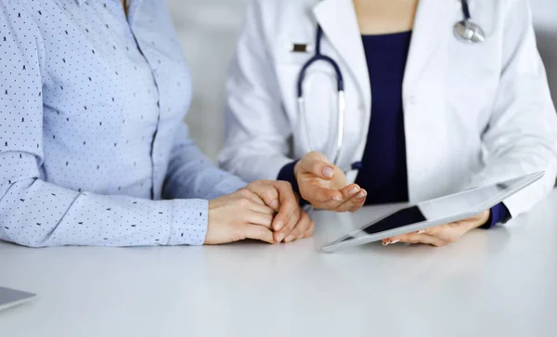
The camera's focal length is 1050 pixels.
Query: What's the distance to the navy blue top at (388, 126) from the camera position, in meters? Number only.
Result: 1.420
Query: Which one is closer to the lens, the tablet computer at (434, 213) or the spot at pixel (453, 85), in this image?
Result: tablet computer at (434, 213)
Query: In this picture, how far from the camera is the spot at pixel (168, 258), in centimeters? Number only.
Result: 111.1
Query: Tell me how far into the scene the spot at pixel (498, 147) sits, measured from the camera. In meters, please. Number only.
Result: 1.372
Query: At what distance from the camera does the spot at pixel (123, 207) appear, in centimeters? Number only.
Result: 114.0
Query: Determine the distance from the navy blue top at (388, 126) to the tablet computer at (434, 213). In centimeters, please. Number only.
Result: 31.6
